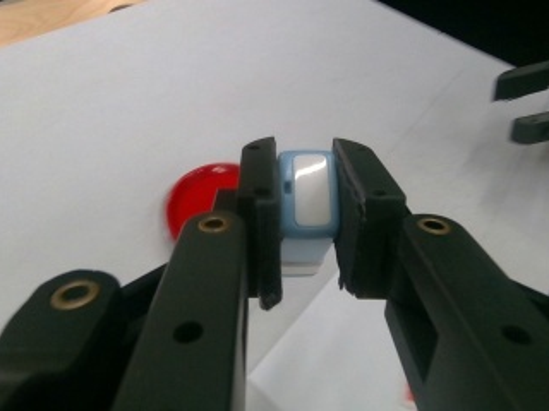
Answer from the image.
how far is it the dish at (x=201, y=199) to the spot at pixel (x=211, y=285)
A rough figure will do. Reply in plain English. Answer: Estimated: 7 inches.
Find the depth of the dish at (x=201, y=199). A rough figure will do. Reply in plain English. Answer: About 9 inches.
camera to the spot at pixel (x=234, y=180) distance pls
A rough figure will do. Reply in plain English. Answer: Looks like 9 inches.
